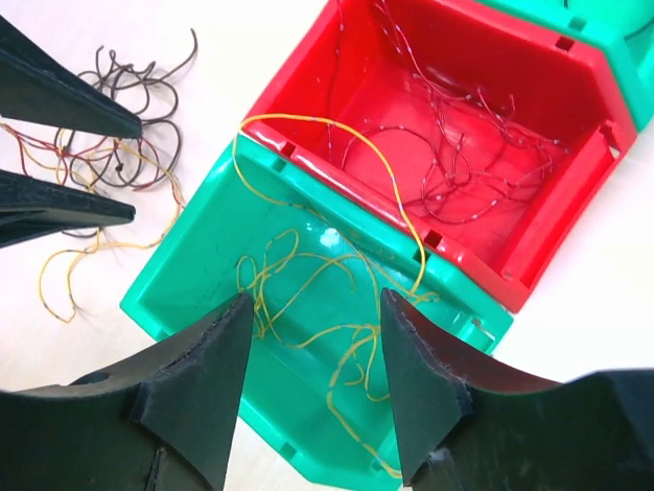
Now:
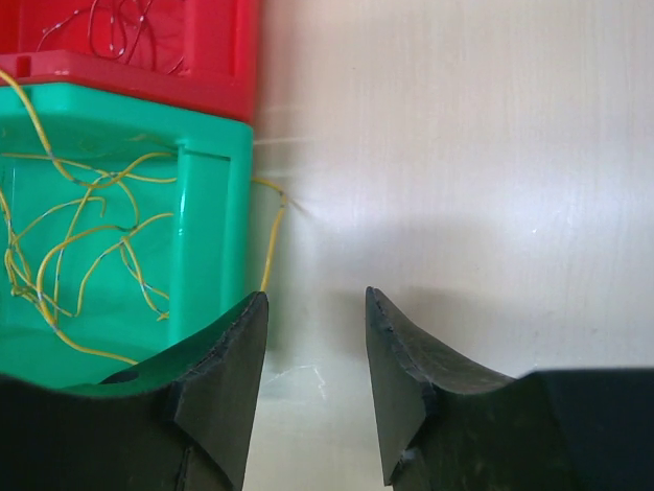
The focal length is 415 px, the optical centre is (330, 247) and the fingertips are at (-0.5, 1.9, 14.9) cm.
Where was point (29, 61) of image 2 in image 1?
[440, 238]
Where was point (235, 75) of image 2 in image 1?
[530, 286]
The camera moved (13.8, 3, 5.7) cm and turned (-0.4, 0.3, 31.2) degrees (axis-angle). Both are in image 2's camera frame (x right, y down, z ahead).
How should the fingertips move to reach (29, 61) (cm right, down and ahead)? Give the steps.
Same point in image 1: (440, 238)
Lens distortion: small
With the camera's turn undone = (440, 238) rotated by (0.4, -0.3, -31.2) degrees = (417, 180)
Shift in x = 417 − 29 = 388 px
Pixels from centre = 417 − 330 = 87 px
Depth = (focal length × move right − pixels from centre × move ahead) / shift = (415 × 13.8 − 87 × 5.7) / 388 = (5727 − 495.9) / 388 = 5231.1 / 388 = 13.5 cm
Right of the camera ≈ -9.9 cm
Down from the camera ≈ -6.2 cm
From the fingertips = (right, down, depth) − fingertips = (-9.9, -6.2, 13.5) − (-0.5, 1.9, 14.9) = (-9.4, -8.1, -1.4) cm
If I closed now, would that point be between the fingertips? no
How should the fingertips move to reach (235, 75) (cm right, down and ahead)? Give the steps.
Same point in image 1: (530, 286)
Lens distortion: small
With the camera's turn undone = (530, 286) rotated by (0.4, -0.3, -31.2) degrees = (518, 175)
Shift in x = 518 − 235 = 283 px
Pixels from centre = 518 − 330 = 188 px
Depth = (focal length × move right − pixels from centre × move ahead) / shift = (415 × 13.8 − 188 × 5.7) / 283 = (5727 − 1071.6) / 283 = 4655.4 / 283 = 16.5 cm
Right of the camera = (x − centre x) × depth / focal length = (235 − 330) × 16.5 / 415 = -3.8 cm
Down from the camera = (y − centre y) × depth / focal length = (75 − 247) × 16.5 / 415 = -6.8 cm
From the fingertips = (right, down, depth) − fingertips = (-3.8, -6.8, 16.5) − (-0.5, 1.9, 14.9) = (-3.3, -8.7, 1.6) cm
If I closed now, would that point be between the fingertips? no
